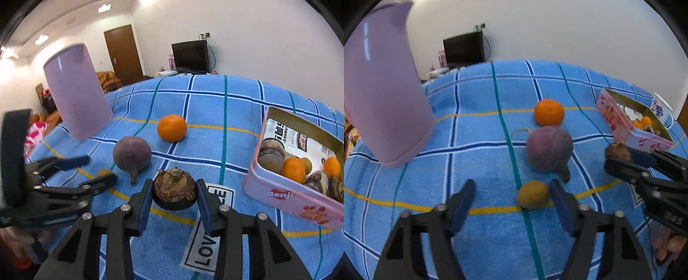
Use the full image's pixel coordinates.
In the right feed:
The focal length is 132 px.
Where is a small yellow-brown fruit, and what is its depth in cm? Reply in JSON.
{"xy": [533, 197], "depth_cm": 10.4}
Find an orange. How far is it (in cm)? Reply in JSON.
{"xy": [549, 112], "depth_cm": 17.4}
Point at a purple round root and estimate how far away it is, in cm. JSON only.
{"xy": [549, 148], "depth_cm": 11.3}
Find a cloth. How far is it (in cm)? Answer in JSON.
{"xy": [483, 150], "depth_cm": 15.9}
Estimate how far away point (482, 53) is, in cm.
125.7
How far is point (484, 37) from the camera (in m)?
1.180
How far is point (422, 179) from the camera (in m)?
0.130
